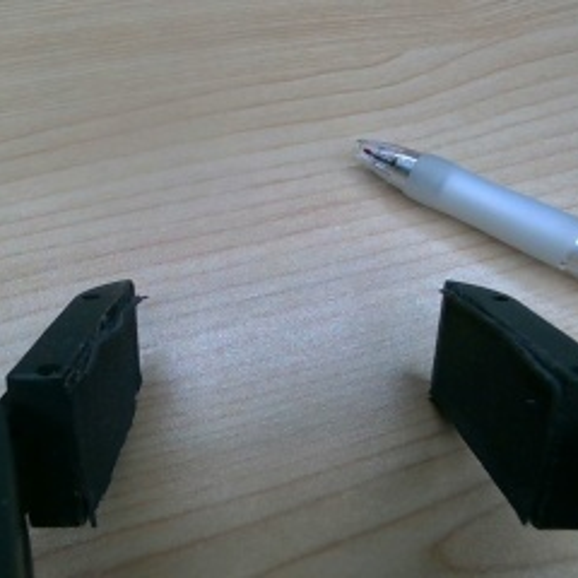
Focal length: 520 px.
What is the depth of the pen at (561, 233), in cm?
11.8
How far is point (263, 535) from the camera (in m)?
0.094
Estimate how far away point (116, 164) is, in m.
0.139
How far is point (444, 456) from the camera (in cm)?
10.1
